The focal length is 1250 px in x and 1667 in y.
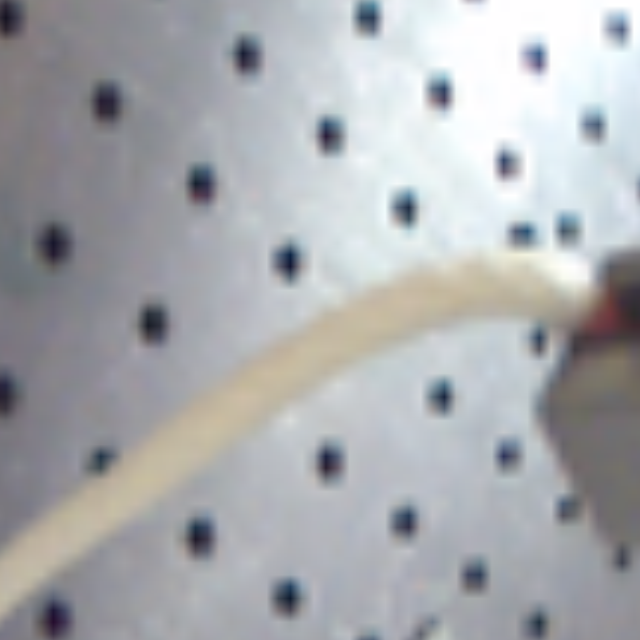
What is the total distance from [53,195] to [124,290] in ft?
0.07

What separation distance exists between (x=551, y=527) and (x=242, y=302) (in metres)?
0.10

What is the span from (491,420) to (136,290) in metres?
0.10

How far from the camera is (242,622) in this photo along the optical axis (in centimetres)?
26.1

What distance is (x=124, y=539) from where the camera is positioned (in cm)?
24.4

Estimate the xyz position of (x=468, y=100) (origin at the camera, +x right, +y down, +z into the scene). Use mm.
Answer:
(36, -40, 302)

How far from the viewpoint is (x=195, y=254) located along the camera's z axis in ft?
0.84

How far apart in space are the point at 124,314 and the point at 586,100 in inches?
5.64

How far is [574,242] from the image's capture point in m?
0.32

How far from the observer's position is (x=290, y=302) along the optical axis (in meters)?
0.27

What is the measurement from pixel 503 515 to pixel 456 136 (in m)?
0.07

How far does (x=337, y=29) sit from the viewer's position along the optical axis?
0.28 metres

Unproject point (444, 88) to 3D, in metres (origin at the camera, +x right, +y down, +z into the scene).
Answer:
(0.030, -0.042, 0.301)

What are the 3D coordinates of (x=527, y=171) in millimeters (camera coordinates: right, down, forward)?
(52, -28, 313)

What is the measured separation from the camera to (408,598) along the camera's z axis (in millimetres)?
287

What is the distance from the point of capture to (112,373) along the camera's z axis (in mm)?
244

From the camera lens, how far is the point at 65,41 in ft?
0.79

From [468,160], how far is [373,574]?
0.260 feet
